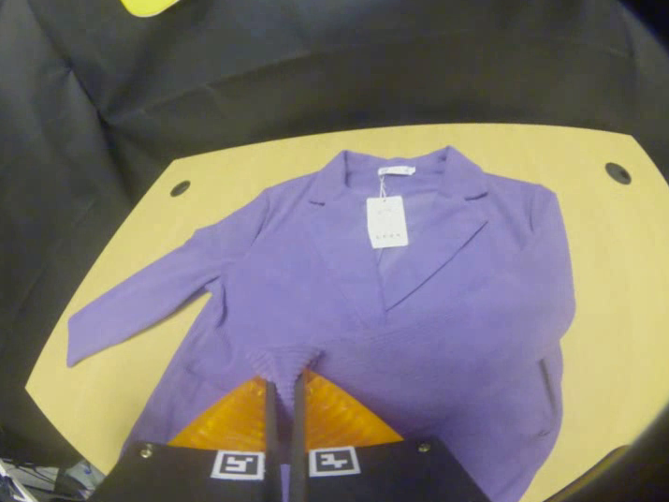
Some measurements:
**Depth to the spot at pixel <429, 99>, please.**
474 millimetres.

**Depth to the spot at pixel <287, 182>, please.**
416 millimetres.

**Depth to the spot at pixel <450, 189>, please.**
349 millimetres.

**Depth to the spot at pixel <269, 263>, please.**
329 millimetres.

